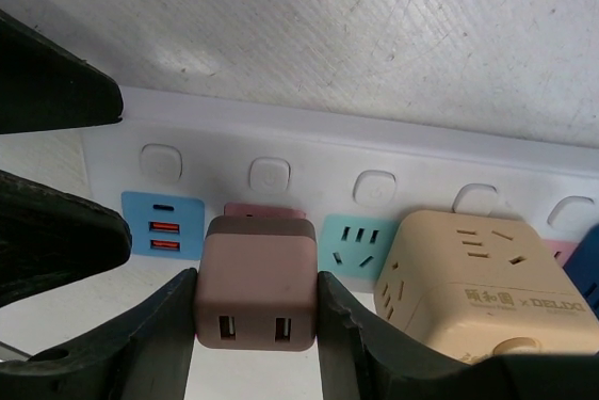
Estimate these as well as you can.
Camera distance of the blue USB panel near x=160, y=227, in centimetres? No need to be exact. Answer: roughly 18 centimetres
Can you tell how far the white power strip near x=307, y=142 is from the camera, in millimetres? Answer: roughly 156 millimetres
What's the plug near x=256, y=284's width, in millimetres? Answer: roughly 38 millimetres
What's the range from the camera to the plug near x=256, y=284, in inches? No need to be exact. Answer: roughly 5 inches
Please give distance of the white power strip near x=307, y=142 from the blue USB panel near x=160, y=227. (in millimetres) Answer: roughly 74 millimetres
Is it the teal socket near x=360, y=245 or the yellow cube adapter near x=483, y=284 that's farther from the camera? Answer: the teal socket
